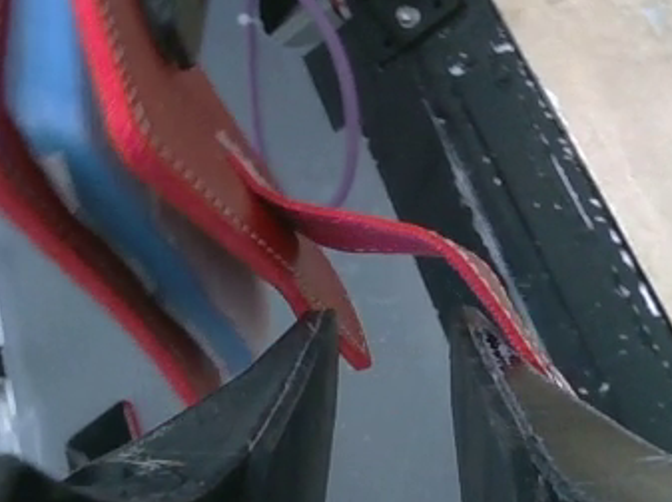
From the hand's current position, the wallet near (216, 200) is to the left.
